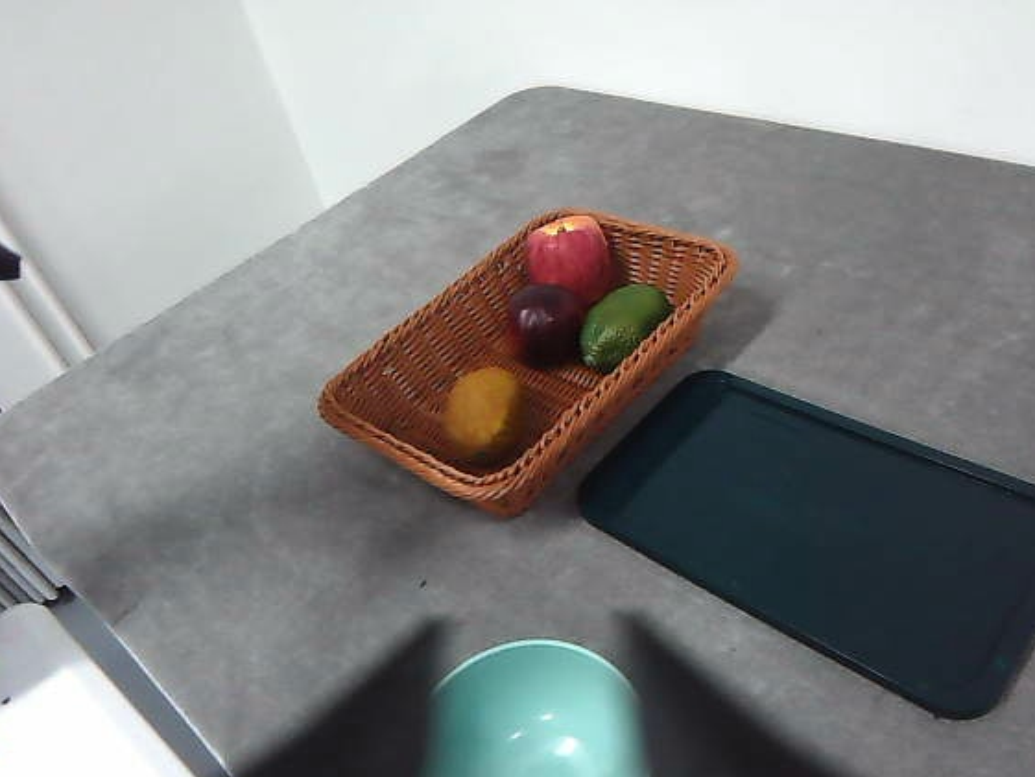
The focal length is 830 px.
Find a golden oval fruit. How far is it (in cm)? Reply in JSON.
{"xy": [484, 410], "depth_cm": 55.2}
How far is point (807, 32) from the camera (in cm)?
79.7
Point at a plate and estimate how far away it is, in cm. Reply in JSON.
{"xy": [838, 536], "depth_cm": 49.7}
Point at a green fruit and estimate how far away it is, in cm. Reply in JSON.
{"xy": [624, 323], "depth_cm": 59.2}
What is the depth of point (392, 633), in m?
0.515
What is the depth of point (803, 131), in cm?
84.7
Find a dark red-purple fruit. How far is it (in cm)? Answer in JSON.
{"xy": [547, 320], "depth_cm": 60.9}
